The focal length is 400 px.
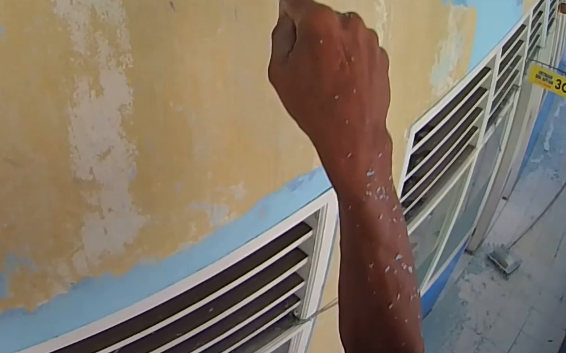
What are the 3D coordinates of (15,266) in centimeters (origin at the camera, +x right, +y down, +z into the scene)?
(-27.0, 11.0, 35.4)

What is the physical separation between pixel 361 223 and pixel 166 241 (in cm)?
28.5

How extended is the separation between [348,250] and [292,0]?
0.198 metres

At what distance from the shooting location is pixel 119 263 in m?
0.452

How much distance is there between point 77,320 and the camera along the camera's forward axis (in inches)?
18.21

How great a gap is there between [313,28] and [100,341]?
0.533 meters

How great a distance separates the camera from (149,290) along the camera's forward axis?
52.8cm

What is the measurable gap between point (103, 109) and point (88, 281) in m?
0.228

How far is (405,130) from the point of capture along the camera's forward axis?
0.866m

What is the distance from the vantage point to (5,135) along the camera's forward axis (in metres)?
0.281

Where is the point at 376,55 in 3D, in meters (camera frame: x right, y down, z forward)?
(0.073, -0.084, 0.285)

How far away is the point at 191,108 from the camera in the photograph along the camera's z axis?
16.33 inches

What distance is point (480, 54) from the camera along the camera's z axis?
3.981 ft

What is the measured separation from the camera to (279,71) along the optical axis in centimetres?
29.5

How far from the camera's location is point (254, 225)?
608 millimetres

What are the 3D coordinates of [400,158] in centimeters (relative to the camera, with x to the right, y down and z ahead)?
(27.4, -2.9, 90.8)
